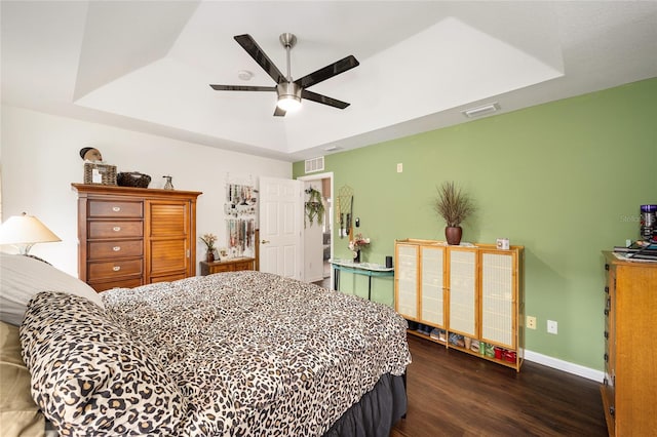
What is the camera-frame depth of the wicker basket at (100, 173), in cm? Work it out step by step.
Edges: (83, 173), (117, 173)
Physical size parallel to the image plane ≈ 37.1 cm
Apparent size = 117 - 83 = 34 px
Focal length ≈ 270 px
Distance from the camera = focal length * physical size / apparent size = 270 * 37.1 / 34 = 294.6 cm
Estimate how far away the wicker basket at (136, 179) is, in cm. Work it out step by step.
Edges: (116, 178), (151, 180)
Physical size parallel to the image plane ≈ 40.9 cm
Apparent size = sqrt((151 - 116)^2 + (180 - 178)^2) = 35 px
Distance from the camera = focal length * physical size / apparent size = 270 * 40.9 / 35 = 315.5 cm
